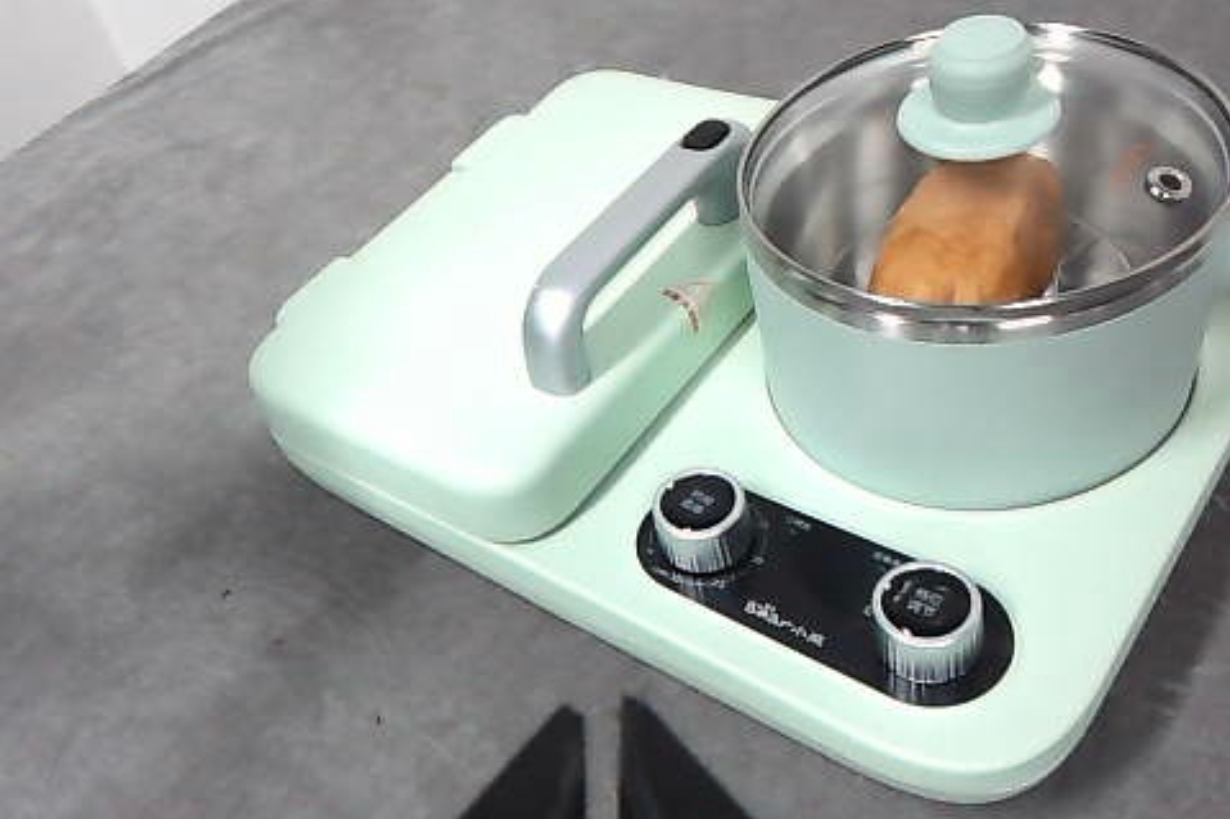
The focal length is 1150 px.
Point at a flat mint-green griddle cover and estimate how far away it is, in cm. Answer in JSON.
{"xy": [486, 345], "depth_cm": 45.9}
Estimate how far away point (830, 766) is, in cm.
40.4
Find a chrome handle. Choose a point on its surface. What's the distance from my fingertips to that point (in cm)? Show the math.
Where the fingertips would meet: at (604, 744), depth ≈ 12.3 cm
Chrome handle: at (609, 260), depth ≈ 42.1 cm
Ahead = object depth - fingertip depth = 42.1 - 12.3 = 29.8 cm
Right of the fingertips ≈ 0.4 cm
Down from the fingertips ≈ -10.5 cm
Distance = √(ahead² + right² + down²) = √(29.8² + 0.4² + (-10.5)²) = 31.6 cm
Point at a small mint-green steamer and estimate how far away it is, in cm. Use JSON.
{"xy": [984, 381], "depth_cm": 35.2}
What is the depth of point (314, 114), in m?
0.80
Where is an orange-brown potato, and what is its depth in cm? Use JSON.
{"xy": [966, 232], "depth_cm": 37.0}
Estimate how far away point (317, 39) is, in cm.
88.3
